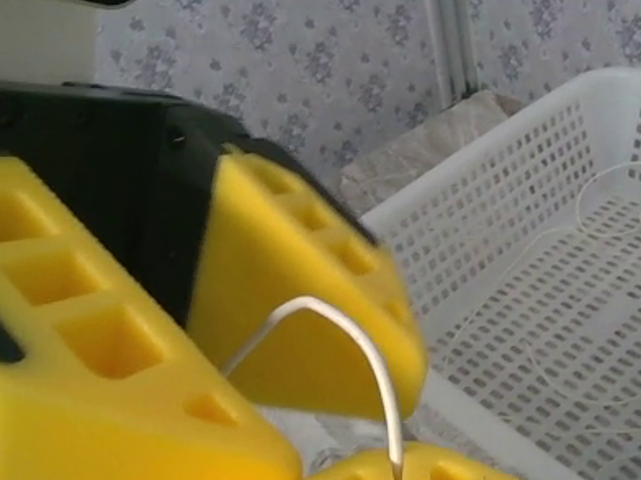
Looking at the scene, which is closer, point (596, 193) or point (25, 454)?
point (25, 454)

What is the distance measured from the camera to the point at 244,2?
657 mm

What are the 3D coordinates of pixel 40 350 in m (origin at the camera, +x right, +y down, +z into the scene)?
(-0.029, 0.012, 0.071)

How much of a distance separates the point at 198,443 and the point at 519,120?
18.66 inches

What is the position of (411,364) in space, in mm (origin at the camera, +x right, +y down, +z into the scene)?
(17, 23, 117)

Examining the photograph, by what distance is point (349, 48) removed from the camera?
0.74m

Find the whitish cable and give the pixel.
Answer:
(383, 379)

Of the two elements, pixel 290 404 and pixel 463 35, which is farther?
pixel 463 35

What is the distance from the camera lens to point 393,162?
69.8 cm

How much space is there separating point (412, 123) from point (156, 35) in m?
0.35

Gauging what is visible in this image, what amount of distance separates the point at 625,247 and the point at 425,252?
0.556 feet

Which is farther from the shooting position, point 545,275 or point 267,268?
point 545,275

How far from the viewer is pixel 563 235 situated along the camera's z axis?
520 millimetres

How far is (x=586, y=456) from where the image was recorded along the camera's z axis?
1.209 ft

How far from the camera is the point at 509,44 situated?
73.0cm

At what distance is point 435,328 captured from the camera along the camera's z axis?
0.48m

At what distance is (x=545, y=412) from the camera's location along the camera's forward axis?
0.40 metres

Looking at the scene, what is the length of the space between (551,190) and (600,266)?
0.08 metres
